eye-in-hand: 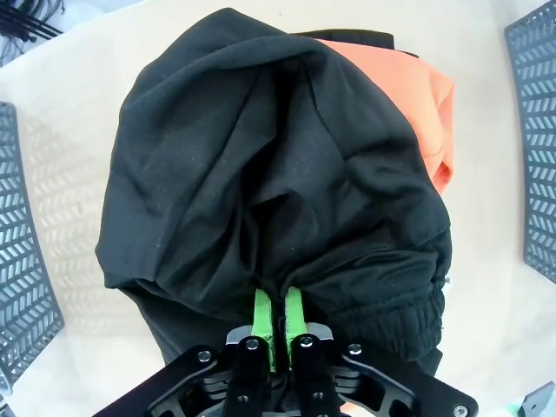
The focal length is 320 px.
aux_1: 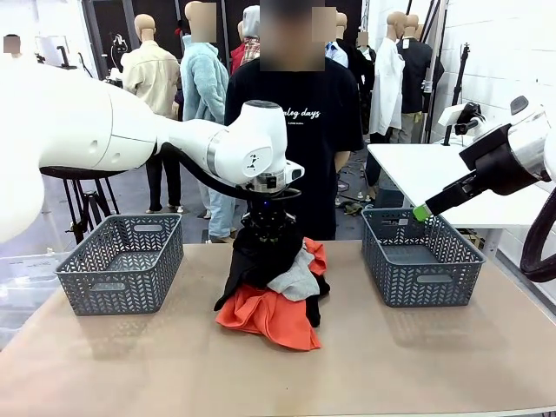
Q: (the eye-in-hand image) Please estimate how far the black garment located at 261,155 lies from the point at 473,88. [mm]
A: around 258mm
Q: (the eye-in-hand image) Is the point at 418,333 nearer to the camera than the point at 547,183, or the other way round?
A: the point at 418,333
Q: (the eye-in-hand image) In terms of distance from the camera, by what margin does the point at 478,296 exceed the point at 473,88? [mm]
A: around 42mm
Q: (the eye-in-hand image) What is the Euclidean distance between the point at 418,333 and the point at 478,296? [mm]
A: around 234mm
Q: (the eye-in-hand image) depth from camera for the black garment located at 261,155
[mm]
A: around 120mm
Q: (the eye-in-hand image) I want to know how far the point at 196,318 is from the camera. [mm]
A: around 137mm
